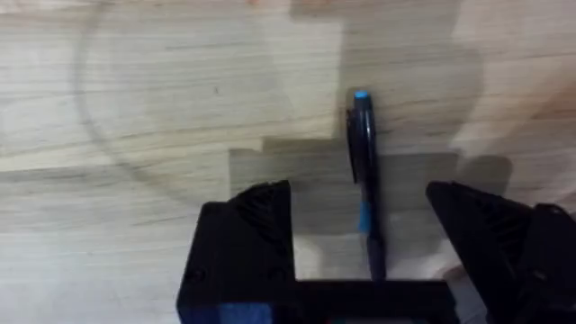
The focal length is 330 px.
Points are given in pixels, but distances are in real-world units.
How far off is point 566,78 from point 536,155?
0.045 metres

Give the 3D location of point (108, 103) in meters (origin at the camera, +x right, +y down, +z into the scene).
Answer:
(-0.107, -0.038, 0.198)

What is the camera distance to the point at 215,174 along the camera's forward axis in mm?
212

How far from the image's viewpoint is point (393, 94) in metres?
0.189

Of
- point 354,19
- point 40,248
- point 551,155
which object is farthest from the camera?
point 40,248

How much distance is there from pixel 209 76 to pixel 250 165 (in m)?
0.059

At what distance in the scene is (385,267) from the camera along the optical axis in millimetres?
225

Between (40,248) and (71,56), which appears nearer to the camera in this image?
(71,56)

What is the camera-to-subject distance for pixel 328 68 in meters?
0.186

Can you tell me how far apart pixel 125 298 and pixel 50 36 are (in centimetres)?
18.8

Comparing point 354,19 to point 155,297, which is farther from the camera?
point 155,297

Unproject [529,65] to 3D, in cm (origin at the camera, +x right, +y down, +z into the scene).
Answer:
(13.5, -5.5, 18.1)

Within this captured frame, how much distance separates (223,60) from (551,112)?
0.626ft

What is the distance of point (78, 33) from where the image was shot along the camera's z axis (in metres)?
0.185

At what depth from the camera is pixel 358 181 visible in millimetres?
206

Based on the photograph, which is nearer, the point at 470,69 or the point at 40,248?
the point at 470,69

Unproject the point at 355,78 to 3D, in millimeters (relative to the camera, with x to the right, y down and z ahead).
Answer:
(40, -49, 187)

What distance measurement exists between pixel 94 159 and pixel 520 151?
0.873 ft

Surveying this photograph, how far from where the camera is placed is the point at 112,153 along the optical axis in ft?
0.687

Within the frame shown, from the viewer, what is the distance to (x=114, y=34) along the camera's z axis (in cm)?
18.4

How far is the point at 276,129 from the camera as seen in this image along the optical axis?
20.0 centimetres

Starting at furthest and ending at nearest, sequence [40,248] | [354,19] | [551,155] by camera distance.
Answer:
[40,248] > [551,155] > [354,19]

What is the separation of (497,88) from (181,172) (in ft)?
0.641
